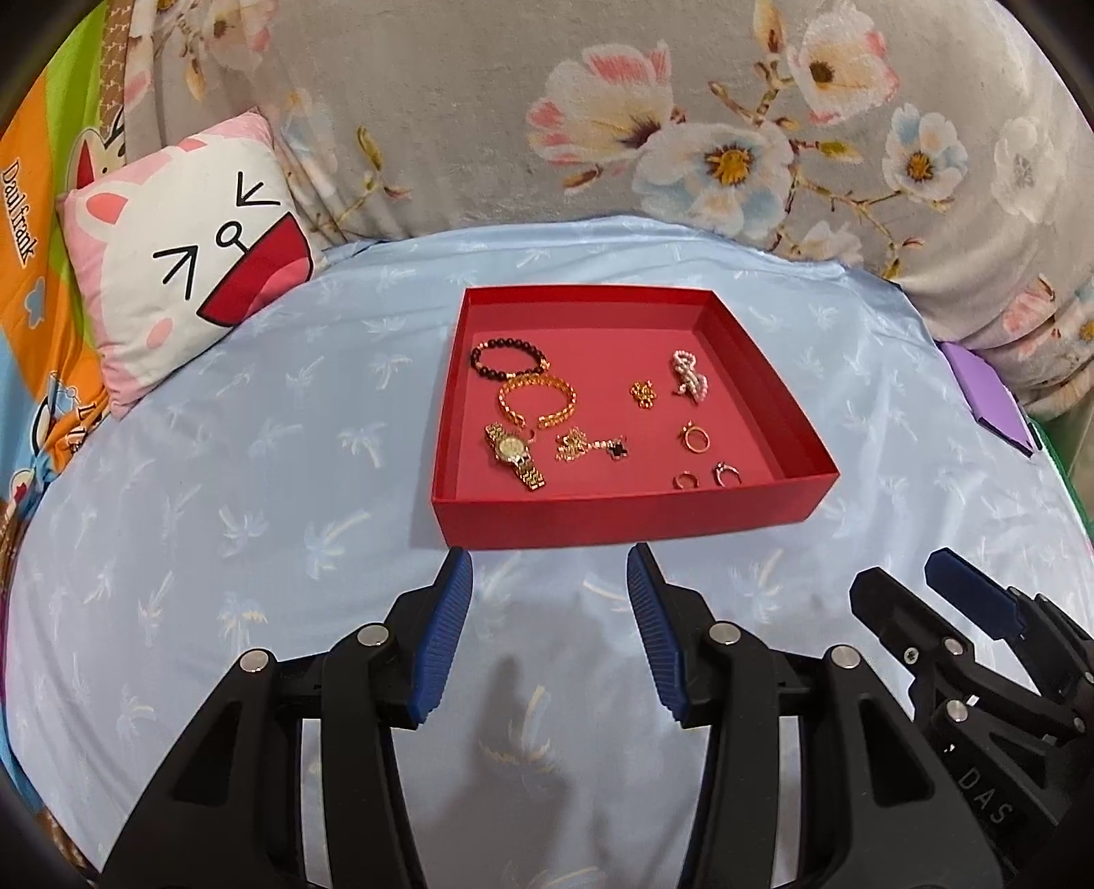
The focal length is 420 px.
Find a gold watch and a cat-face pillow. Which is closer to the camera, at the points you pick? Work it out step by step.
Gold watch: at (511, 448), depth ~ 27.3 cm
Cat-face pillow: at (225, 248), depth ~ 35.7 cm
Comparison: 27.3 < 35.7
Closer to the camera: gold watch
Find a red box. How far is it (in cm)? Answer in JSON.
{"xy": [602, 338], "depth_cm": 38.9}
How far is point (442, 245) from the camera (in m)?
0.51
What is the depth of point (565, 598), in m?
0.22
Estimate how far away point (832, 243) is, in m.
0.48
